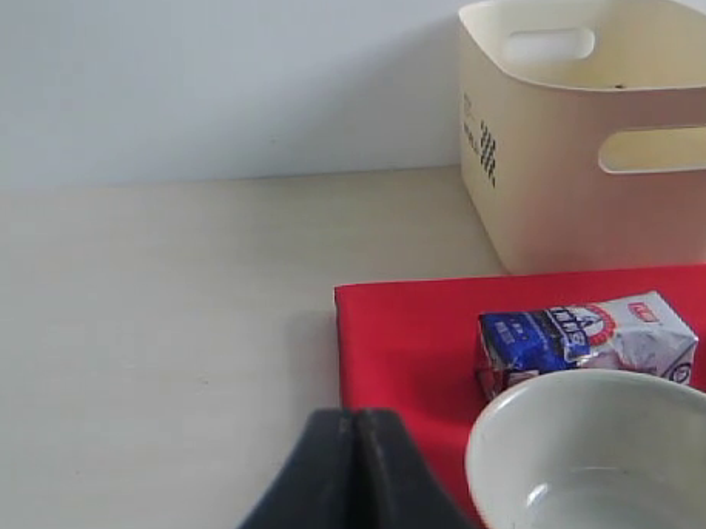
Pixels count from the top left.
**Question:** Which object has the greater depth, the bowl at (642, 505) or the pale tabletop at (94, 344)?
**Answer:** It's the pale tabletop.

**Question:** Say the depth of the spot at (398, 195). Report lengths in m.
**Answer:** Somewhere near 0.64 metres.

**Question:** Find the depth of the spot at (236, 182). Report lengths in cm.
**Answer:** Close to 67 centimetres.

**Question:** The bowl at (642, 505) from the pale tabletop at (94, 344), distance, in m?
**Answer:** Approximately 0.32 metres.

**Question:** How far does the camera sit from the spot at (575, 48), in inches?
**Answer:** It's roughly 25 inches from the lens.

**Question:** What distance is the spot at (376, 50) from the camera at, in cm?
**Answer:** I'd estimate 62 centimetres.

